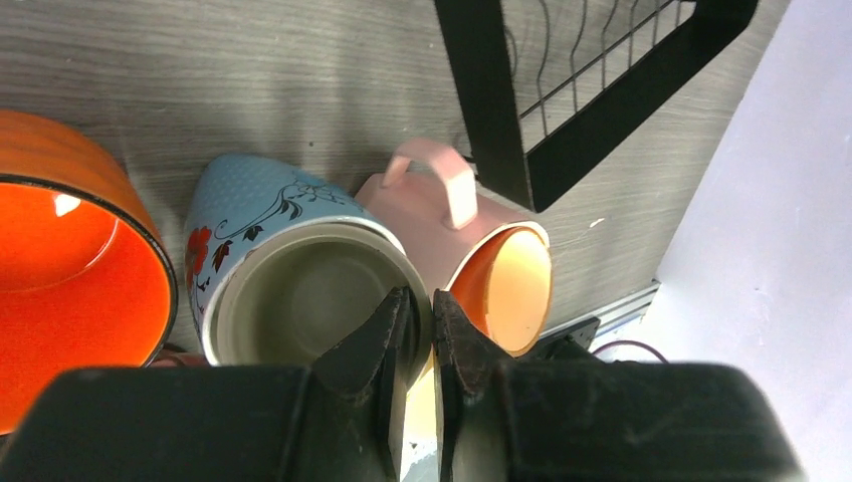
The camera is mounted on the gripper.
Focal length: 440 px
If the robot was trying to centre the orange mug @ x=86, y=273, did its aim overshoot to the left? no
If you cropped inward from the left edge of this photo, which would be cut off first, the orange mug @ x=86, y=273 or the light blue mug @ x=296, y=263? the orange mug
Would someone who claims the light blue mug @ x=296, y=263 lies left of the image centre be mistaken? no
